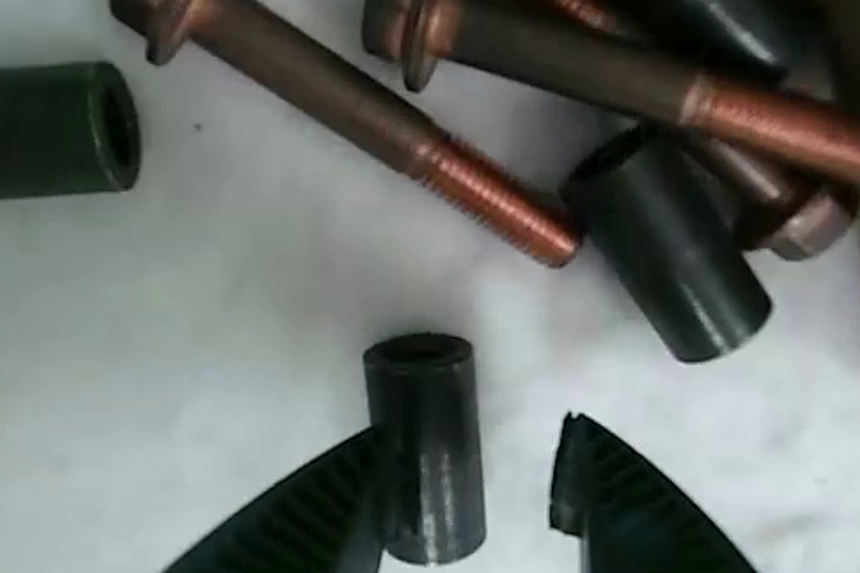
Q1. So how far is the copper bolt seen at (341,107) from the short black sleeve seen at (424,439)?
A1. Close to 5.6 centimetres.

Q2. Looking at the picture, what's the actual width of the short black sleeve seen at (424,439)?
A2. My estimate is 1.6 centimetres.

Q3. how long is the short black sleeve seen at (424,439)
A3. I'd guess 4.1 centimetres.

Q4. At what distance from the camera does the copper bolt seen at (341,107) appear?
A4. The copper bolt seen at (341,107) sits about 12.2 centimetres away.

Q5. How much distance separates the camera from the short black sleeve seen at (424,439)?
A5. It's roughly 13.6 centimetres from the lens.

